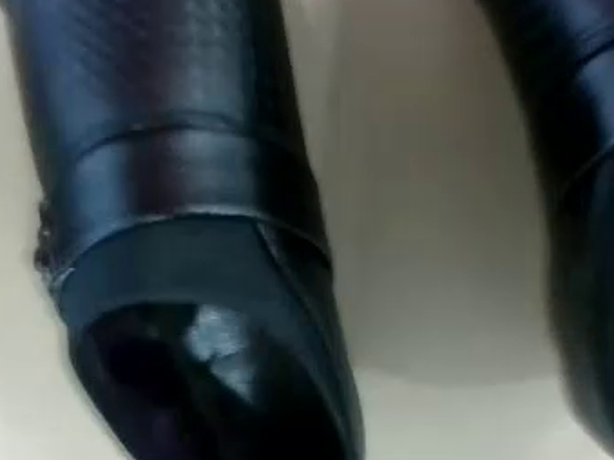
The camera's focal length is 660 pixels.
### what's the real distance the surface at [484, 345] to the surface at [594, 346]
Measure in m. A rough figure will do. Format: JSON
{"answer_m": 0.10}

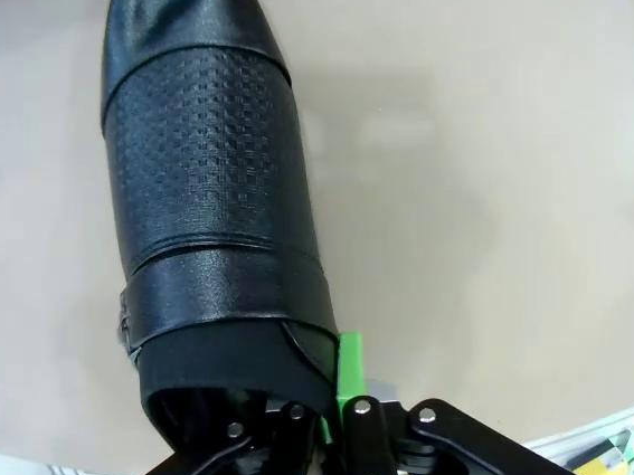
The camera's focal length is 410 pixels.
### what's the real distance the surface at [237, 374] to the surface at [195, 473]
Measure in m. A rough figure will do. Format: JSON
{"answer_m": 0.03}

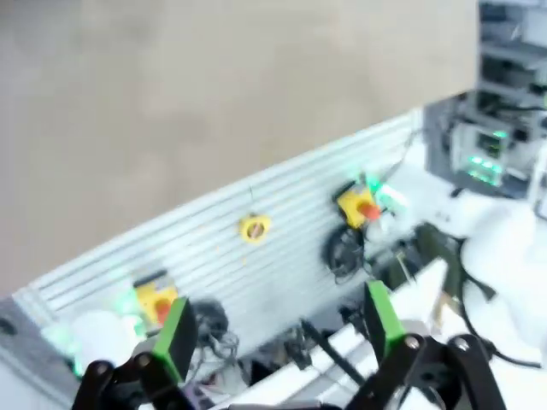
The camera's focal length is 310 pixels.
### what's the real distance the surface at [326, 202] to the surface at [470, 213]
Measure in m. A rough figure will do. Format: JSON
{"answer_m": 0.35}

